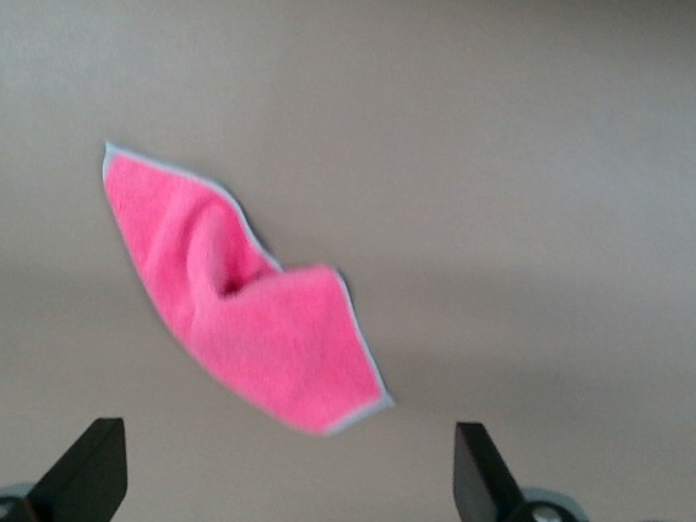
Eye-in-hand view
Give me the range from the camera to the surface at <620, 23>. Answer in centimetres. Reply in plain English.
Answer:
The distance between the lens and the surface at <620, 23> is 42.0 cm.
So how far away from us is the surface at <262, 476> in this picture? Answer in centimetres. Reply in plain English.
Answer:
By my estimate, the surface at <262, 476> is 47.0 cm from the camera.
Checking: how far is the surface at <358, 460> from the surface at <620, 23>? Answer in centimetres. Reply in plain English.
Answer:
Between the surface at <358, 460> and the surface at <620, 23>, the distance is 40.2 cm.
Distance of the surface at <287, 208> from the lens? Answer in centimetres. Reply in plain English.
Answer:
The camera's distance to the surface at <287, 208> comes out to 43.4 cm.
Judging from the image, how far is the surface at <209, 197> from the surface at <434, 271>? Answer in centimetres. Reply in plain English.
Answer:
The distance from the surface at <209, 197> to the surface at <434, 271> is 18.5 cm.
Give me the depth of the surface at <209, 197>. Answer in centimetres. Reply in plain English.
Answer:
Measured from the camera, the surface at <209, 197> is 42.2 cm away.
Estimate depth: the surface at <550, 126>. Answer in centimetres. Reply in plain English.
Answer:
The z-distance from the camera to the surface at <550, 126> is 43.1 cm.
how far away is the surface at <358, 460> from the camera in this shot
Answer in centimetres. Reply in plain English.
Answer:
The camera sees the surface at <358, 460> at a depth of 47.1 cm.
